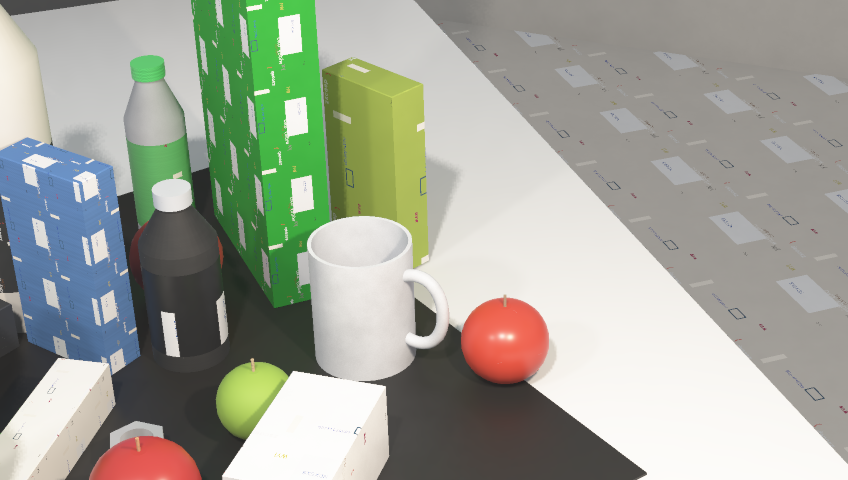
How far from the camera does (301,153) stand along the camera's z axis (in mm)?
1261

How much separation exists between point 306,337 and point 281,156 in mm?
152

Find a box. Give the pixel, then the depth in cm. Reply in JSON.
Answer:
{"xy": [377, 147], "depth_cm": 131.2}

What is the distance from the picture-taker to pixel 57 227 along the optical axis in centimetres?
119.0

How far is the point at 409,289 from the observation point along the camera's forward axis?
121.1 centimetres

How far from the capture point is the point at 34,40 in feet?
6.12

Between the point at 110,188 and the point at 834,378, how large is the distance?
5.889 ft

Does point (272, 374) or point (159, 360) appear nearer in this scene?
point (272, 374)

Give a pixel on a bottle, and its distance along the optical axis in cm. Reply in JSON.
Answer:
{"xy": [154, 134], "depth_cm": 136.4}

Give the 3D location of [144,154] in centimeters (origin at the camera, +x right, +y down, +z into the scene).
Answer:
(-24.9, -7.6, 137.4)

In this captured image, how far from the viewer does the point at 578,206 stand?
4.810 ft

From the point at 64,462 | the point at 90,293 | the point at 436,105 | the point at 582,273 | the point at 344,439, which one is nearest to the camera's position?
the point at 344,439

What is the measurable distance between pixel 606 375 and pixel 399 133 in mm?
267

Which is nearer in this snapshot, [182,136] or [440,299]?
[440,299]

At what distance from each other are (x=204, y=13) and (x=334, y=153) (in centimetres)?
16.6

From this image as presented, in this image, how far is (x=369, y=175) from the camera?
52.58 inches

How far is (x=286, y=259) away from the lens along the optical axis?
1302mm

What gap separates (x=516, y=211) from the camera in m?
1.46

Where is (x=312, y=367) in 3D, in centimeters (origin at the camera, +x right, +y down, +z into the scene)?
(-9.0, 10.3, 124.2)
